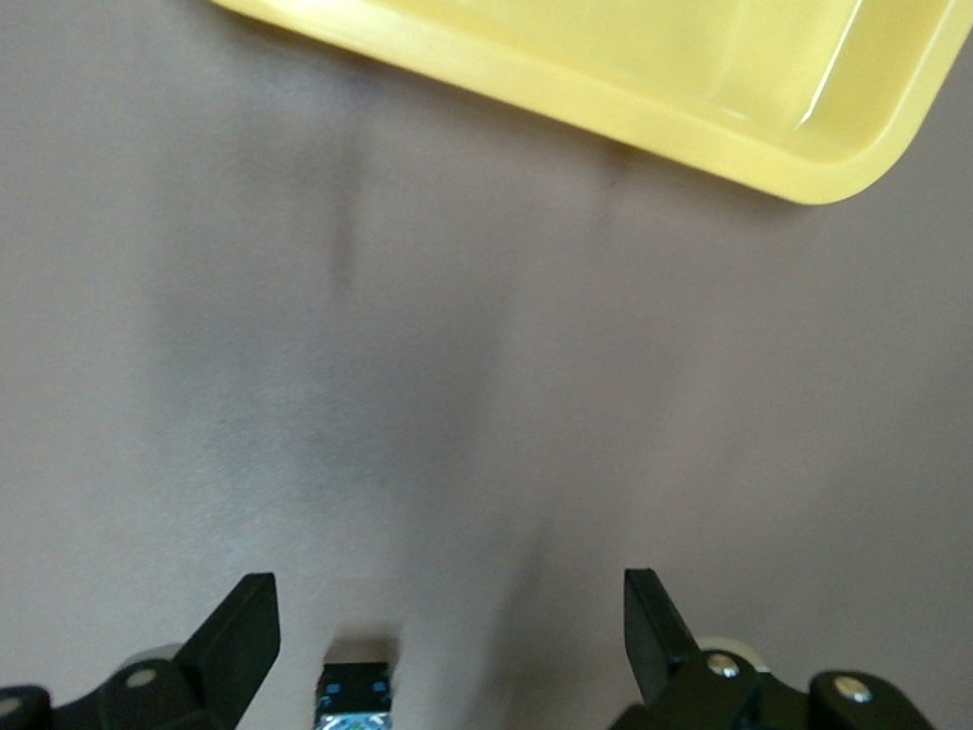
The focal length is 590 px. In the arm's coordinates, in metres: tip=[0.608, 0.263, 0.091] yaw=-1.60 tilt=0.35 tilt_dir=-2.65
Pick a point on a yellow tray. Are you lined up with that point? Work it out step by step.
Yellow tray: pixel (795, 99)
Going straight down, the gripper lands at: (420, 419)
Offset right in the picture ~ 0.153 m
Offset up in the picture ~ 0.122 m
Picture right, in the arm's axes = (cos(yaw), sin(yaw)) = (cos(-1.60), sin(-1.60)) = (-0.029, -1.000)
Picture up, in the arm's axes = (-sin(yaw), cos(yaw)) = (1.000, -0.029)
Move = offset right * picture right + offset up * picture up = 0.153 * (-0.029, -1.000) + 0.122 * (1.000, -0.029) = (0.118, -0.157) m
Goal = tip + move = (0.608, 0.263) + (0.118, -0.157) = (0.726, 0.106) m
Distance to move = sqrt(0.118**2 + (-0.157)**2) = 0.196 m
Lined up (within 0.02 m)? 0.196 >= 0.02, so no
